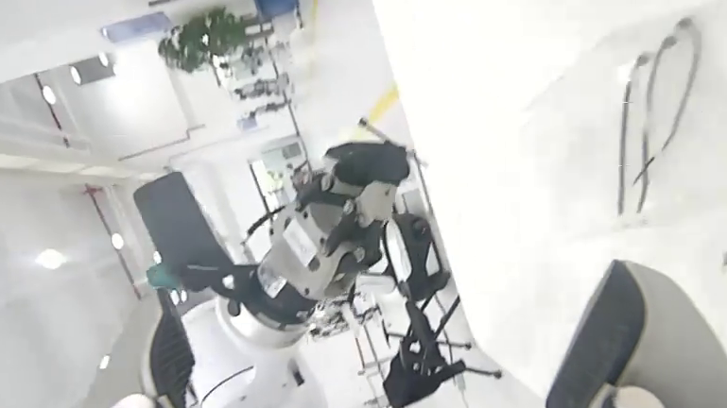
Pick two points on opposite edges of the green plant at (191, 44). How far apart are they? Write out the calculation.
Real size ≈ 111.9 cm
Endpoints: (163, 59), (242, 20)
Size in pixels = √((242 − 163)² + (59 − 20)²) = 88 px
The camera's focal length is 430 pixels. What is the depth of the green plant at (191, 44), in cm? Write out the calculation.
Distance = focal length × real size / size in pixels = 430 × 111.9 / 88 = 546.8 cm
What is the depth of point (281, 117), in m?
6.29
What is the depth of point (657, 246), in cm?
25.1
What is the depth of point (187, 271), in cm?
24.4
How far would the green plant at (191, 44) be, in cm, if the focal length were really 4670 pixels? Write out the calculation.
Distance = focal length × real size / size in pixels = 4670 × 111.9 / 88 = 5938.3 cm
